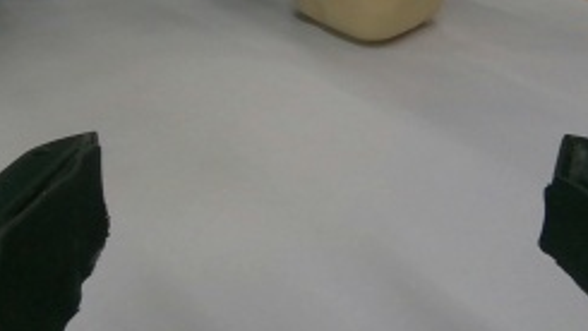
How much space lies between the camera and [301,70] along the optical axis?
30.3cm

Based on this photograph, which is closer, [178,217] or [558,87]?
[178,217]

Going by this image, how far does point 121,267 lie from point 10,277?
0.413ft

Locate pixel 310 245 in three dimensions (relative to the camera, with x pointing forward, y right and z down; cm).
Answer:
(19.9, 0.6, 3.0)

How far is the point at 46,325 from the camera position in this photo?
74mm

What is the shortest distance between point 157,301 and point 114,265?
23 millimetres

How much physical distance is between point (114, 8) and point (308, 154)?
20.7 centimetres

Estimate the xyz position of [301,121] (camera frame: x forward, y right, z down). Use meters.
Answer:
(0.262, 0.003, -0.023)

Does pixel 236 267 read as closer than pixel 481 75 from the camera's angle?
Yes

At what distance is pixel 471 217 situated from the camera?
21.6 cm

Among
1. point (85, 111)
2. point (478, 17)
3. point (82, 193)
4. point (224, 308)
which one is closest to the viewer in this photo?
point (82, 193)

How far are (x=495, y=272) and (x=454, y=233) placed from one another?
21mm

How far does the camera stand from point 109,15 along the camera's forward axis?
0.349 m

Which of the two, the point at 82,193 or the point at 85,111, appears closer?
the point at 82,193

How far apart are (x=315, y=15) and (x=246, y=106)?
0.106 metres

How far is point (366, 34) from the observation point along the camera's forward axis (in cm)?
32.4

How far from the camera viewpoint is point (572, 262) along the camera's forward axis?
90mm

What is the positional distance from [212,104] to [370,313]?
14.0 cm

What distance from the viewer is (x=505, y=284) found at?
190mm

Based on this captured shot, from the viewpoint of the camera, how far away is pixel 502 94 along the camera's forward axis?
0.963 feet

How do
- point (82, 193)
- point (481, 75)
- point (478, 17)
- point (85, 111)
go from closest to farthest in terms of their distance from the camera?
point (82, 193)
point (85, 111)
point (481, 75)
point (478, 17)

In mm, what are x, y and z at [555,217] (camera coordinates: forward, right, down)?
(94, 46, 9)

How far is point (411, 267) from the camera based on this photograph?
0.637ft
